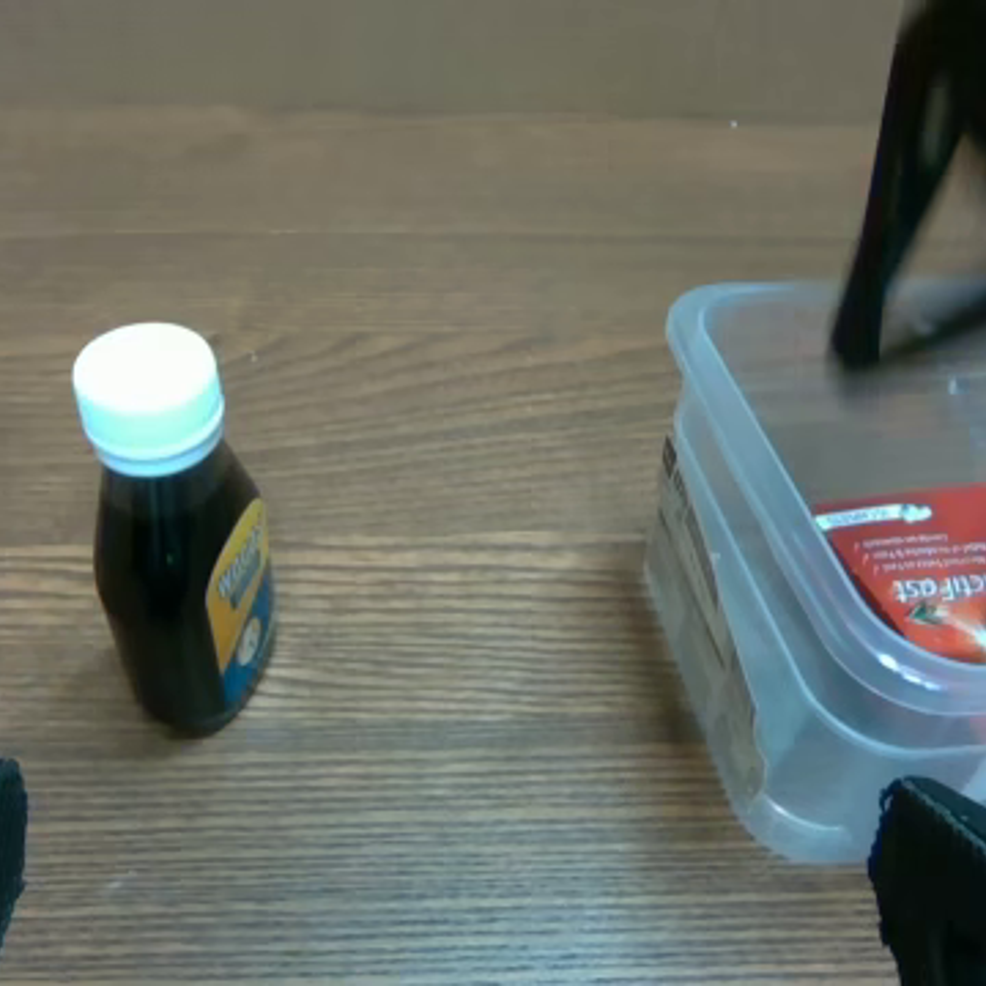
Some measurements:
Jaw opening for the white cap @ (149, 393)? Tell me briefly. I'd put it at 28 mm.
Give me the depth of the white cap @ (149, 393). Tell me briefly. The camera is 180 mm from the white cap @ (149, 393).
